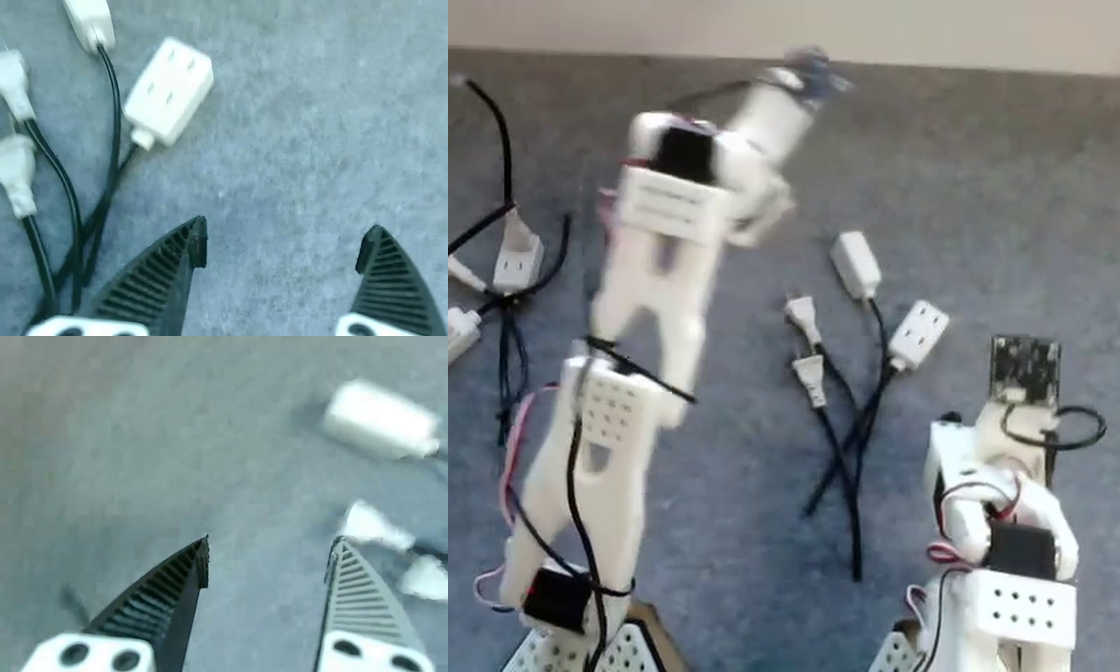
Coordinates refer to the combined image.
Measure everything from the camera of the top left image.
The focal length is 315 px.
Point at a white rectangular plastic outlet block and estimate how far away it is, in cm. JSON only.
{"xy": [169, 92], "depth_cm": 16.1}
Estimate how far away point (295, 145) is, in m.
0.17
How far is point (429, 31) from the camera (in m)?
0.20
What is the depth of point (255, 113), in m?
0.18
